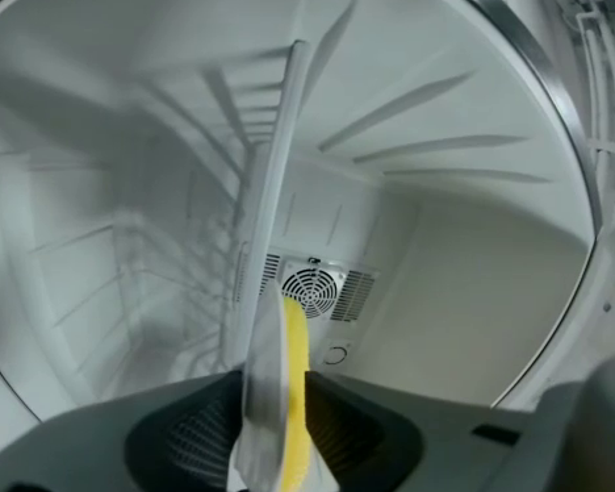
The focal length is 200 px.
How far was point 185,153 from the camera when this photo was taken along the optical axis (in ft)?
0.597

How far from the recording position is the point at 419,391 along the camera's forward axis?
0.604 feet

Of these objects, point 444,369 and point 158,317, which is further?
point 158,317

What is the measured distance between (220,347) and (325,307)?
0.572ft

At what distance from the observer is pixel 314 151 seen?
0.197 meters

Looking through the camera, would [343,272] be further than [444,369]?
Yes

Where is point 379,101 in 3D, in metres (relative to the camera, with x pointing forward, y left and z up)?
(0.080, -0.033, 0.064)

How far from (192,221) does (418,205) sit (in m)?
0.284

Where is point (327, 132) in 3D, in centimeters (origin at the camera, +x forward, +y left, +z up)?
(13.7, -1.6, 8.2)

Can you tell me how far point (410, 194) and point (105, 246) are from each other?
357 mm

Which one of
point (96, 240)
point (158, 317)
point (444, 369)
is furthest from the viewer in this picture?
point (158, 317)

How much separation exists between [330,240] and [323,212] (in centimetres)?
3.5

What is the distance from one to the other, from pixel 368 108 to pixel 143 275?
0.941 feet

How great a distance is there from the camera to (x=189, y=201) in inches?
7.78

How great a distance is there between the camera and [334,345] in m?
0.299

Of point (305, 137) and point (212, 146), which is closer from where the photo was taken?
point (305, 137)

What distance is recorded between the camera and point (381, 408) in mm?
48

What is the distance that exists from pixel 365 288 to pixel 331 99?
24.1 cm

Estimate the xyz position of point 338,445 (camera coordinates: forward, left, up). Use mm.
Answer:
(55, -15, -77)

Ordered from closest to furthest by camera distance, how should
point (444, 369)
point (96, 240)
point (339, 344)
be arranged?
point (96, 240) → point (444, 369) → point (339, 344)

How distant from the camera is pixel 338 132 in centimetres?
13.3

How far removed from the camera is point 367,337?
0.299m

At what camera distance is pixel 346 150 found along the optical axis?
0.561 ft
